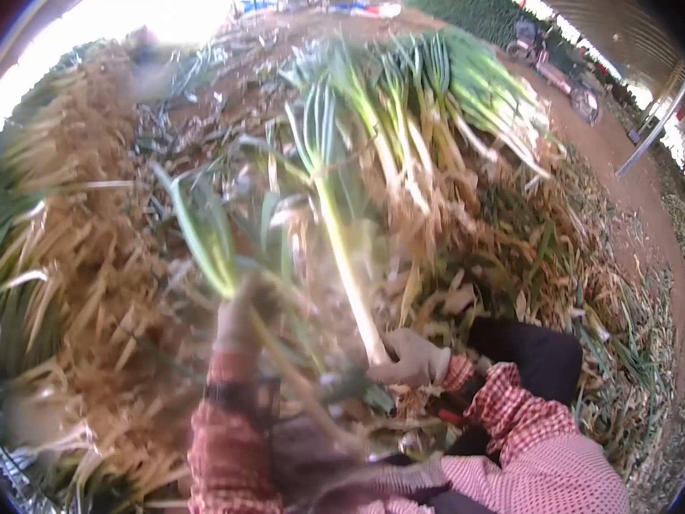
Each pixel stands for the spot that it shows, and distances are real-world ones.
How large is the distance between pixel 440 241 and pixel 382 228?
5.07 inches

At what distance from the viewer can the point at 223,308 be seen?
34.7cm

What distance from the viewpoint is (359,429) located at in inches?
22.43

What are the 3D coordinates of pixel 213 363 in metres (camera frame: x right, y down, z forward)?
(-0.167, 0.134, 0.291)

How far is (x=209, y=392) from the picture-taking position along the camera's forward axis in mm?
271

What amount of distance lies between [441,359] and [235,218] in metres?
0.822

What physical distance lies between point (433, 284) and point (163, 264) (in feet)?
3.149

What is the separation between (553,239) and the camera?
771mm

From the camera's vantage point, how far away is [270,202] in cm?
61.2

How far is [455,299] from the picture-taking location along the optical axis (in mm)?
711

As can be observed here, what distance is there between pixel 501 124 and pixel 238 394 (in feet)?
3.718

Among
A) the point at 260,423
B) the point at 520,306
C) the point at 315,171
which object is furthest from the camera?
the point at 520,306

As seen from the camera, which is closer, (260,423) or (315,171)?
(260,423)

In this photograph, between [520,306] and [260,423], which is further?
[520,306]

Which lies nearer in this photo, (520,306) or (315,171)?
(315,171)

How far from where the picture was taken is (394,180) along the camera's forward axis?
541 millimetres

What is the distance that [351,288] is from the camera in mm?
374

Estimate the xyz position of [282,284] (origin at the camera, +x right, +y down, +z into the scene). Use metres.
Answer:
(-0.175, 0.079, 0.746)

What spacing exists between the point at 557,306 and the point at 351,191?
79.1 cm

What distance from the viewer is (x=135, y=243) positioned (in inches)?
31.32

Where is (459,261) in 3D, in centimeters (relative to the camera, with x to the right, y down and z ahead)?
(39.6, 1.0, 83.3)

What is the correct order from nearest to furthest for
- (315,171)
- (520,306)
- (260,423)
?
(260,423)
(315,171)
(520,306)

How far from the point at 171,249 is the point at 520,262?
131.0cm
